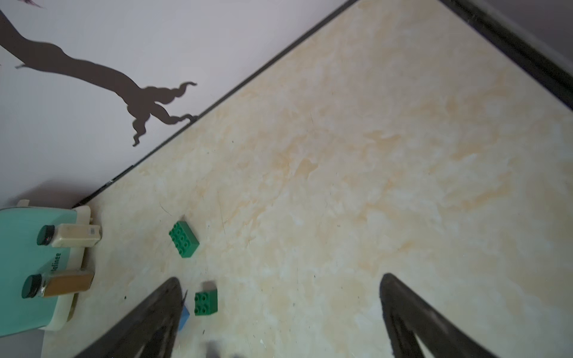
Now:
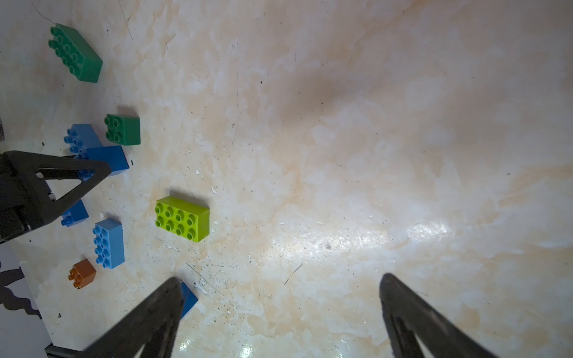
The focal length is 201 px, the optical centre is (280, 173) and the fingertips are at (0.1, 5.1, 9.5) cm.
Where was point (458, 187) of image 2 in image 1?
out of view
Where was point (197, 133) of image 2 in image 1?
[264, 306]
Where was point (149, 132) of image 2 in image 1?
[224, 300]
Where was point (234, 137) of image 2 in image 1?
[294, 314]
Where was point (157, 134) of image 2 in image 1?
[231, 303]
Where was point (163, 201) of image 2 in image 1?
out of view
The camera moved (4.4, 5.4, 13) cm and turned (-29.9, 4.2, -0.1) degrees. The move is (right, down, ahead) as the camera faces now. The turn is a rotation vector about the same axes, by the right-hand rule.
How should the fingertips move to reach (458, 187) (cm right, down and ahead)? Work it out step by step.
Match in image 1: out of view, so can't triangulate
Depth by eye: about 14.5 cm
Right of the camera = (x - centre x) * depth / focal length = (458 - 280) * 14.5 / 201 = 12.8 cm
Down from the camera = (y - centre y) * depth / focal length = (187 - 173) * 14.5 / 201 = 1.0 cm
From the fingertips = (right, down, depth) - fingertips = (12.8, 1.0, 14.5) - (0.1, 5.1, 9.5) = (12.7, -4.1, 5.0) cm
Between the fingers? no
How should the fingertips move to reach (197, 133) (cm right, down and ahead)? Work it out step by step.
Match in image 1: (264, 306)
Lens distortion: small
Corrected for the turn = (264, 306) rotated by (29.9, -4.2, 0.1) degrees = (253, 186)
Disparity in x = 253 - 197 = 56 px
Pixels from centre = 253 - 280 = -27 px
Depth = (focal length * move right - pixels from centre * move ahead) / disparity = (201 * 4.4 - (-27) * 13) / 56 = (884.4 - (-351)) / 56 = 1235.4 / 56 = 22.1 cm
Right of the camera: about -9.1 cm
Down from the camera: about -4.1 cm
From the fingertips = (right, down, depth) - fingertips = (-9.1, -4.1, 22.1) - (0.1, 5.1, 9.5) = (-9.2, -9.2, 12.6) cm
Between the fingers? no
